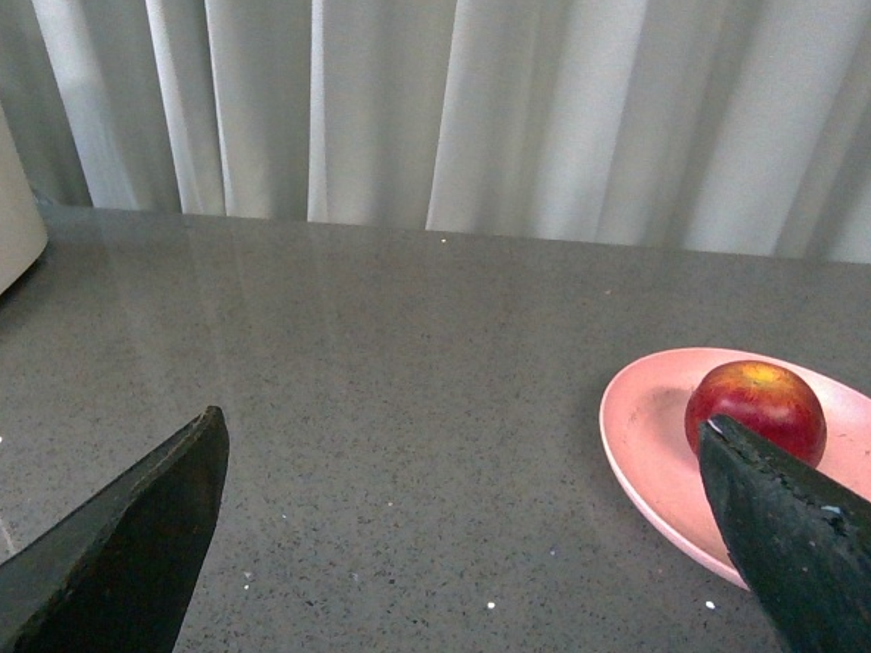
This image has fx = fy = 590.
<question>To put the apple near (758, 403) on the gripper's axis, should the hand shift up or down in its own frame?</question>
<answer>down</answer>
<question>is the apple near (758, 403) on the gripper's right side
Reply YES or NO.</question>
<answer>YES</answer>
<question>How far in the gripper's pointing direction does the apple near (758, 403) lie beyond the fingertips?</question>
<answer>8.2 inches</answer>
